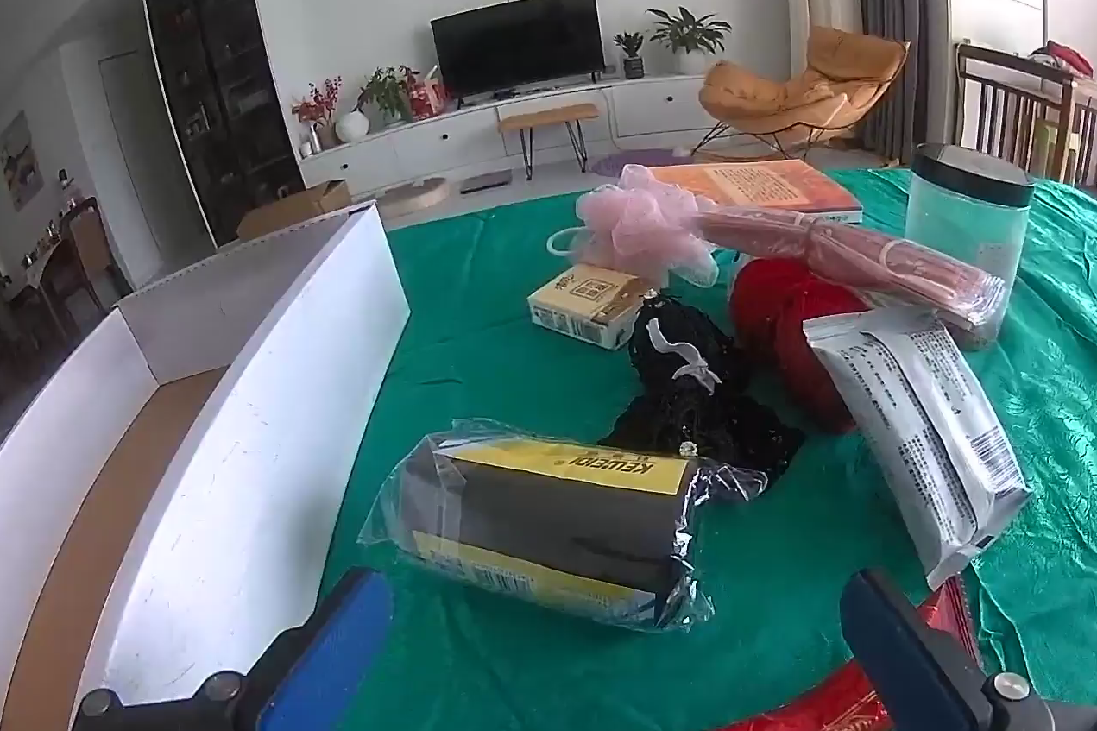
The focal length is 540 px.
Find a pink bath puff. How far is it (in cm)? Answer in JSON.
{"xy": [650, 225], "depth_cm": 33.8}
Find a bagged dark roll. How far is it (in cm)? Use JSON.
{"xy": [554, 525], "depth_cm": 17.4}
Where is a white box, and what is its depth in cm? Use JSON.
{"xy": [260, 447], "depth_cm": 19.2}
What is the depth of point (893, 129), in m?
2.13
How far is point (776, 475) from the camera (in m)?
0.23
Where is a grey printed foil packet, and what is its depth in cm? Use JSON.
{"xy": [917, 429], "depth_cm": 19.9}
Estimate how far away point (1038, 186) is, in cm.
54.4
